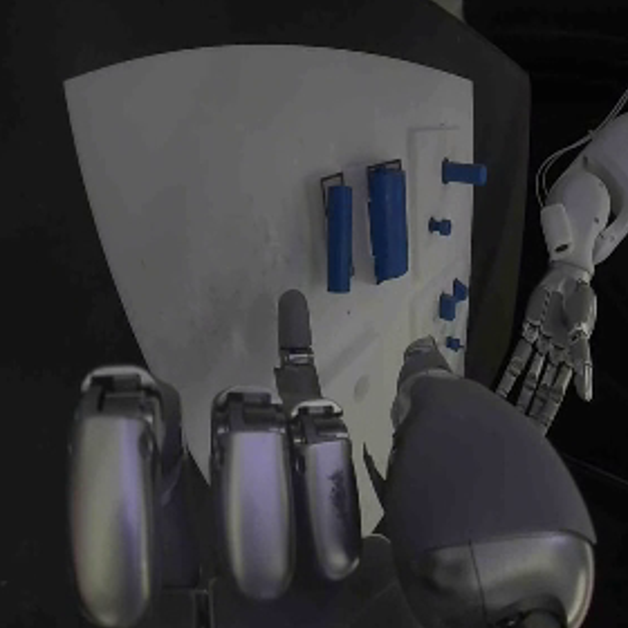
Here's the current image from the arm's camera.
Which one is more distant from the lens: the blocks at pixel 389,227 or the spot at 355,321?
The spot at 355,321 is the farther one.
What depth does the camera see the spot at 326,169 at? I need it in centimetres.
It's roughly 18.7 centimetres from the lens.
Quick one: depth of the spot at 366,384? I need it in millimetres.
About 242 millimetres.
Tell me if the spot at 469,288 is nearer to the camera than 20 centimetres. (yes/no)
no
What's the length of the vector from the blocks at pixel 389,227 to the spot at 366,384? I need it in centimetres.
My estimate is 10.4 centimetres.
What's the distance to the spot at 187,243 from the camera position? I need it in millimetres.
139 millimetres, roughly.
